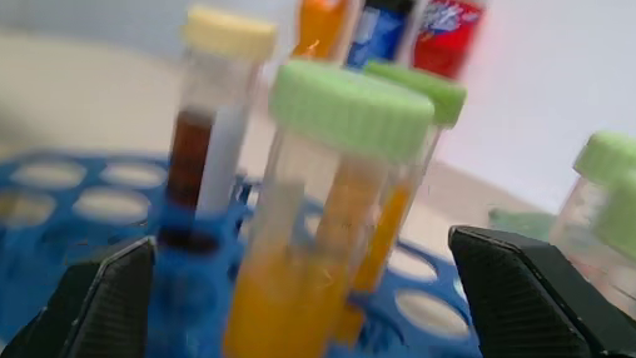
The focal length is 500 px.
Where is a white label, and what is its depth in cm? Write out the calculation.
Location: (227, 135)
Edge pixels: (210, 213), (234, 106)
Size in the image = √((234 − 210)² + (213 − 106)²) = 110 px
Real size ≈ 4.4 cm
Distance = focal length × real size / size in the image = 500 × 4.4 / 110 = 20.0 cm
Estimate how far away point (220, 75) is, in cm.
17.0
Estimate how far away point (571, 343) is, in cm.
6.7
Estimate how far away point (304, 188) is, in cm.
9.8
